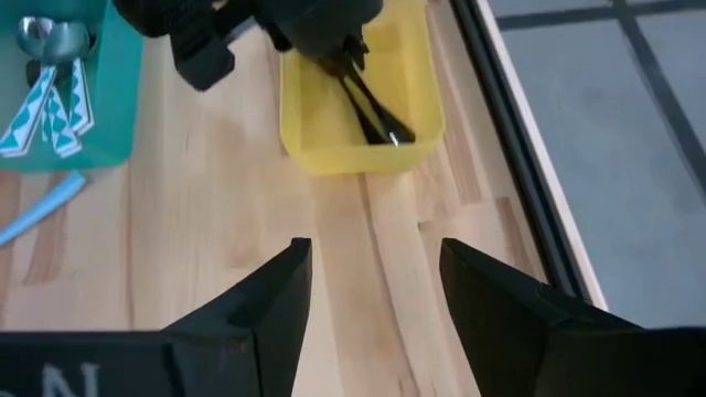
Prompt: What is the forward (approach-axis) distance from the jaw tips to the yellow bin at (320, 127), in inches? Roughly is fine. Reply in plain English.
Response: The approach-axis offset between the TCP and the yellow bin at (320, 127) is 10 inches.

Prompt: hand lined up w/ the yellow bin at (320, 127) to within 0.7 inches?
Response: no

